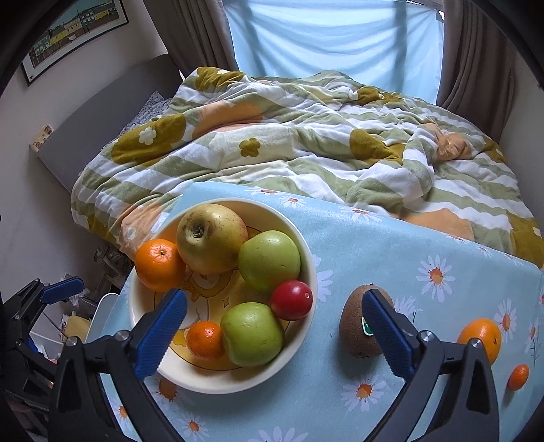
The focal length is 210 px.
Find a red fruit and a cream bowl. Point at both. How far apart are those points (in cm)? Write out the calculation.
Red fruit: at (291, 300), depth ≈ 14.2 cm
Cream bowl: at (218, 386), depth ≈ 13.1 cm
Difference in the image plane ≈ 9.6 cm
Depth difference = 14.2 - 13.1 = 1.1 cm
Total distance = √(difference in the image plane² + depth difference²) = √(9.6² + 1.1²) = 9.7 cm
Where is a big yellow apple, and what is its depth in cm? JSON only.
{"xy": [211, 238], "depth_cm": 17.2}
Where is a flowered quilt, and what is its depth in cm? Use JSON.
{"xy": [306, 143], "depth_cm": 56.6}
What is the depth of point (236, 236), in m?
0.18
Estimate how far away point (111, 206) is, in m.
0.59
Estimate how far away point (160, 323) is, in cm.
7.7
